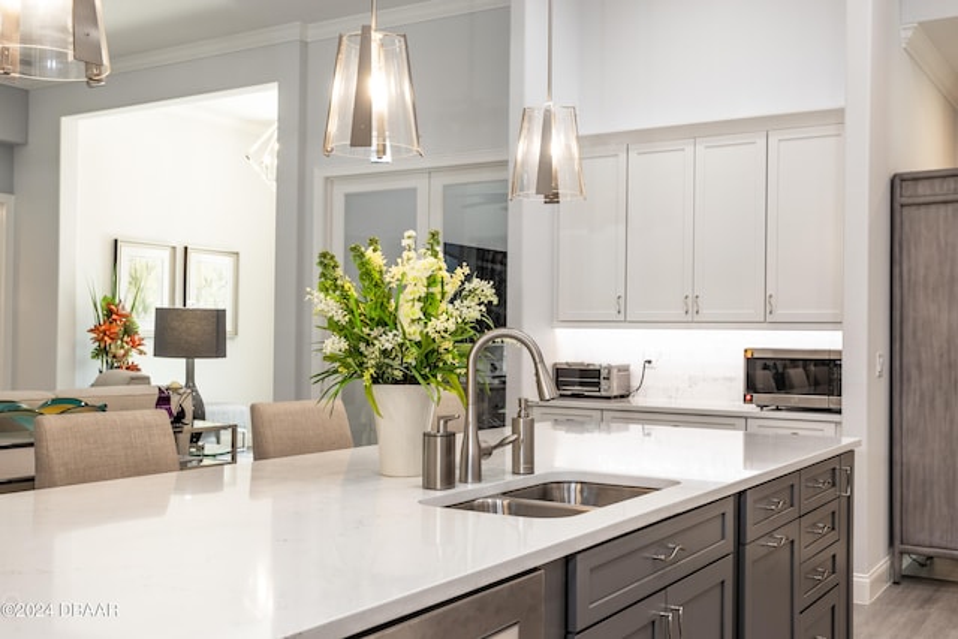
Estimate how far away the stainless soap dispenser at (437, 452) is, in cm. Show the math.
Endpoints: (440, 415), (438, 490)
Real size ≈ 16.4 cm
Size in pixels = √((440 - 438)² + (490 - 415)²) = 75 px
Focal length ≈ 980 px
Depth = focal length × real size / size in pixels = 980 × 16.4 / 75 = 214.3 cm
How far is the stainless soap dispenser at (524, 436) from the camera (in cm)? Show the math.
Endpoints: (523, 397), (522, 475)
Real size ≈ 19.4 cm
Size in pixels = √((523 - 522)² + (475 - 397)²) = 78 px
Depth = focal length × real size / size in pixels = 980 × 19.4 / 78 = 243.7 cm
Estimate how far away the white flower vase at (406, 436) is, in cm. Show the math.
Endpoints: (404, 384), (404, 477)
Real size ≈ 22.1 cm
Size in pixels = 477 - 384 = 93 px
Depth = focal length × real size / size in pixels = 980 × 22.1 / 93 = 232.9 cm
